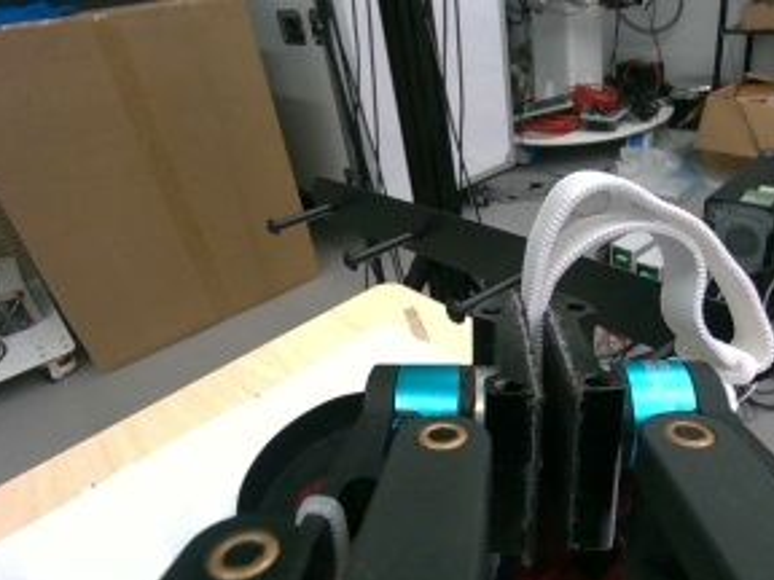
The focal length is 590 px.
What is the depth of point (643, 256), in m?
1.573
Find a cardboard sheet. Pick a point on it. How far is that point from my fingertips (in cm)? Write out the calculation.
Where the fingertips would meet: pixel (513, 355), depth ≈ 11.2 cm
Cardboard sheet: pixel (124, 162), depth ≈ 150.3 cm
Forward = object depth - fingertip depth = 150.3 - 11.2 = 139.1 cm
Right of the fingertips ≈ -89.5 cm
Down from the fingertips ≈ -41.8 cm
Distance = √(forward² + right² + down²) = √(139.1² + (-89.5)² + (-41.8)²) = 170.6 cm
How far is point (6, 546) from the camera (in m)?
0.371
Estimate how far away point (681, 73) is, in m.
3.017
